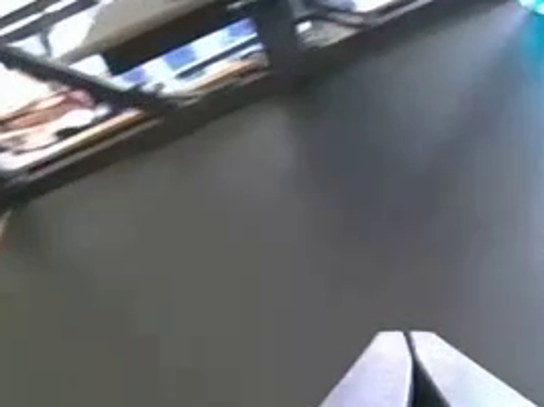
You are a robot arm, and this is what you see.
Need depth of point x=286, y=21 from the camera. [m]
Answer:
The depth is 0.689m.
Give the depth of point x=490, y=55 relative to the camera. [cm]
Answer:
55.5cm from the camera.
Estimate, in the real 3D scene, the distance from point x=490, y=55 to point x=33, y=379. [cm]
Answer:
approx 42.9cm
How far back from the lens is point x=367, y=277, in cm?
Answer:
36.1cm, roughly.
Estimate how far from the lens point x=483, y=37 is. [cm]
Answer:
About 60.0cm.
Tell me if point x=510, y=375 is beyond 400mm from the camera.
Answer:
No.
